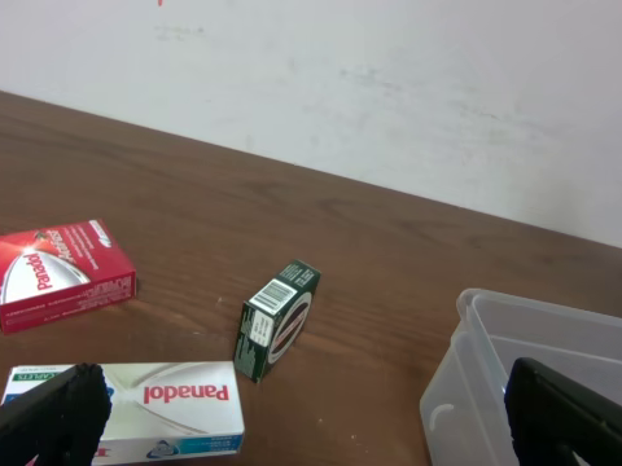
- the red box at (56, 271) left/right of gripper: Left
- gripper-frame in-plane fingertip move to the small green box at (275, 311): Left 1.3 cm; down 8.5 cm
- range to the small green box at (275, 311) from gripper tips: 16.6 cm
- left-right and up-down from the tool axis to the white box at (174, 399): Left 6.8 cm; down 11.4 cm
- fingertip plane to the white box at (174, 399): 9.9 cm
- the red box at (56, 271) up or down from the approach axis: Down
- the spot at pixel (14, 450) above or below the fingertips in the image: Below
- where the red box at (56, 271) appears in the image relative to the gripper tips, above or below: Above
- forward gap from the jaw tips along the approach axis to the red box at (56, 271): 17.7 cm
